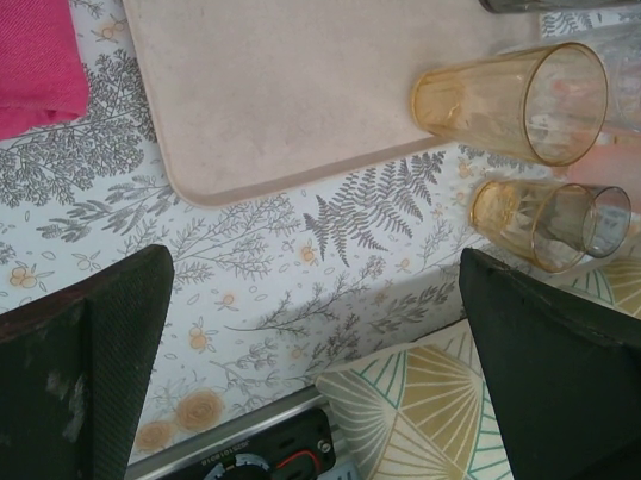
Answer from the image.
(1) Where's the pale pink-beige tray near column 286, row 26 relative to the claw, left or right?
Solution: left
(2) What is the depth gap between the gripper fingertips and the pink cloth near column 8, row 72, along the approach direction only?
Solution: 14.6 cm
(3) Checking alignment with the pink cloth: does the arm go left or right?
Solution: left
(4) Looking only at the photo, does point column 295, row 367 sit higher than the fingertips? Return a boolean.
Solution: false
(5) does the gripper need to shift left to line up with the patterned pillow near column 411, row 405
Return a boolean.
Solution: false
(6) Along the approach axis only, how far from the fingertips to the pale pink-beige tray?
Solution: 25.5 cm
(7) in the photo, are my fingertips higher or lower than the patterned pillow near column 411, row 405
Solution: higher
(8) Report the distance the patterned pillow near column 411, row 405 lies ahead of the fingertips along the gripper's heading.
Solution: 3.0 cm
